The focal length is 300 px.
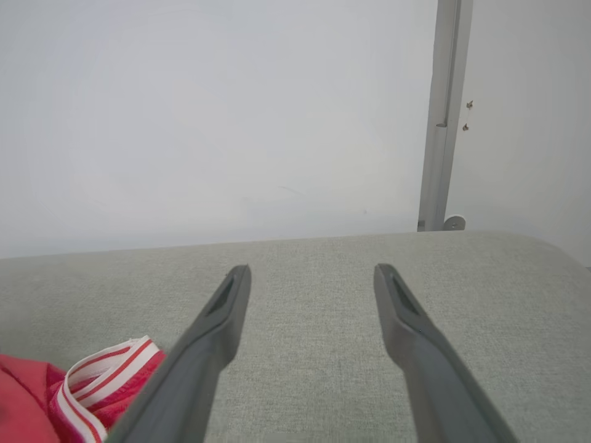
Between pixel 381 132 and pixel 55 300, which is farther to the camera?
pixel 381 132

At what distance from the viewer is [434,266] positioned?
341 millimetres

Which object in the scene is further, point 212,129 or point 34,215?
point 34,215

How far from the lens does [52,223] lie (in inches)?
25.40

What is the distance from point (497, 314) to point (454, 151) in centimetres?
38.3

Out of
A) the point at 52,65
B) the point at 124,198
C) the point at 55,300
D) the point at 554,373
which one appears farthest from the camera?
the point at 124,198

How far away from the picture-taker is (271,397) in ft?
0.762

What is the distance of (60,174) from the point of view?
0.582 m

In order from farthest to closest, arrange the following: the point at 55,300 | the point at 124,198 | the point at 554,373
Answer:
1. the point at 124,198
2. the point at 55,300
3. the point at 554,373

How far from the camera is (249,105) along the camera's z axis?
1.614ft

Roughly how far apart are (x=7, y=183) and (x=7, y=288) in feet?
0.938

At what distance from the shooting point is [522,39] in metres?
0.463

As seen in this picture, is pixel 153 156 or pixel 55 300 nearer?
pixel 55 300

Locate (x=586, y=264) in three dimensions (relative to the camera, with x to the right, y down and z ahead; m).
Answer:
(0.675, 0.101, 0.666)

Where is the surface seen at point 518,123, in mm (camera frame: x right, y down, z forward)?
(402, -177, 528)

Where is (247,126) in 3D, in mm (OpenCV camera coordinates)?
(-80, -158, 509)

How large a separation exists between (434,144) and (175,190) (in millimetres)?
496

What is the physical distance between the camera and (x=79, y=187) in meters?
0.595

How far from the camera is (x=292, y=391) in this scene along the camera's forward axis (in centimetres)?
23.3

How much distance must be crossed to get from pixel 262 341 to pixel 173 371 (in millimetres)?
217

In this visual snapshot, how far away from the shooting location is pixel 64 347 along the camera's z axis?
31.2 cm

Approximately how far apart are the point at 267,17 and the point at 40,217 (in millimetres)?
608

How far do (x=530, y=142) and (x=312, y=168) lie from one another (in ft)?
1.345
